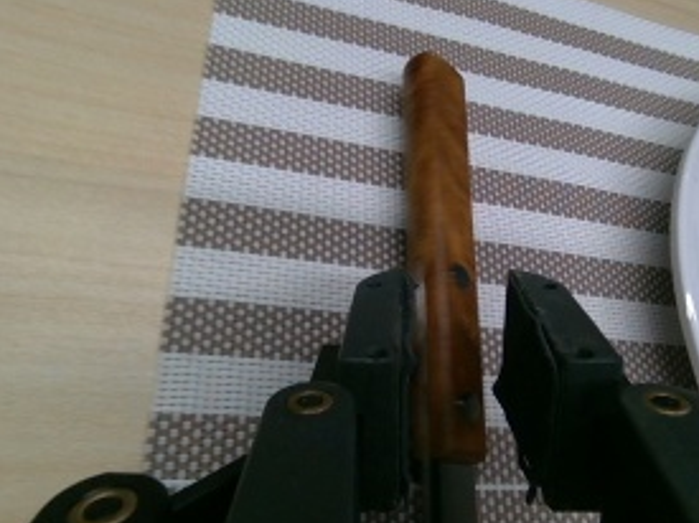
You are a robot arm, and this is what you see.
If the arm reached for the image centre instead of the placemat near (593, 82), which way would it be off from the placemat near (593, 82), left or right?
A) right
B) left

B) left

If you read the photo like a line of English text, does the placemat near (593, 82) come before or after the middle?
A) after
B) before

A) after

